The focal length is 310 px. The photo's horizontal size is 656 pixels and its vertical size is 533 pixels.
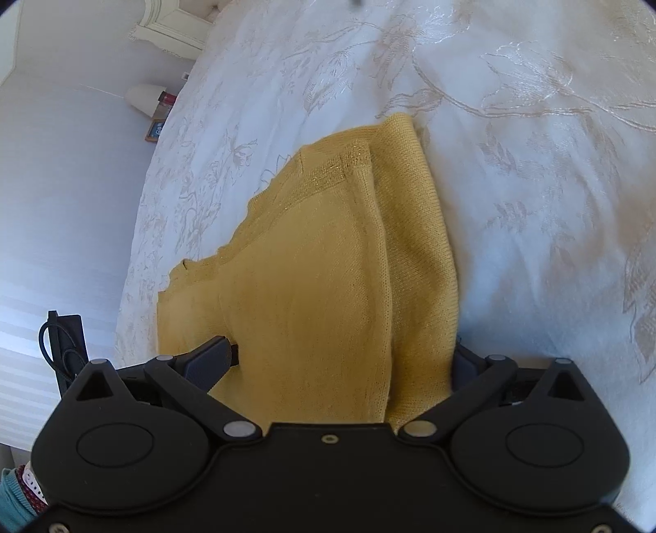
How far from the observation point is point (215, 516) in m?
0.033

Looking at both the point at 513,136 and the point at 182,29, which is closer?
the point at 513,136

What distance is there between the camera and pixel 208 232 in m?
0.322

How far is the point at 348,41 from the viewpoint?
19.3cm

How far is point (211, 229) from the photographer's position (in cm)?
31.6

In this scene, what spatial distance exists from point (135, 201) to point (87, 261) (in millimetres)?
437

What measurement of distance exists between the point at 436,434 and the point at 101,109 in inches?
82.59

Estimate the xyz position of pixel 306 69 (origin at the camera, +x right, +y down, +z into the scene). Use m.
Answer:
(-0.023, -0.178, 0.225)

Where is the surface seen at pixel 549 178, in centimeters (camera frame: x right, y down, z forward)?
(7.5, -3.2, 8.2)

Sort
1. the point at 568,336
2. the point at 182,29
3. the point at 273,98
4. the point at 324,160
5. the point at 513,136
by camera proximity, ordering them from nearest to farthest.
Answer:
1. the point at 568,336
2. the point at 513,136
3. the point at 324,160
4. the point at 273,98
5. the point at 182,29

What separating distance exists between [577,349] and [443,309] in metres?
0.053

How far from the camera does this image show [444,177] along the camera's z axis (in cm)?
11.7

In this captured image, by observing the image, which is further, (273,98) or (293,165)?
(273,98)

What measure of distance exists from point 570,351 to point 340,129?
0.554ft

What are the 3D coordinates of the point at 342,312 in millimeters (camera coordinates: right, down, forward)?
(4, 18, 136)

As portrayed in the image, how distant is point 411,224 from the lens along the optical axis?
0.125 metres

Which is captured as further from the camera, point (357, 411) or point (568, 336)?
point (357, 411)

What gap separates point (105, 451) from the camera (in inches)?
1.56

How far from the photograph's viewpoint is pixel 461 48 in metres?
0.114

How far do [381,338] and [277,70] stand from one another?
29.7cm

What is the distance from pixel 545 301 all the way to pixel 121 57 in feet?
6.560

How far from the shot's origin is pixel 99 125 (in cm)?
122.6

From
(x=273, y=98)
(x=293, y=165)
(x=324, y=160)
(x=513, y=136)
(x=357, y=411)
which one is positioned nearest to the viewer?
(x=513, y=136)
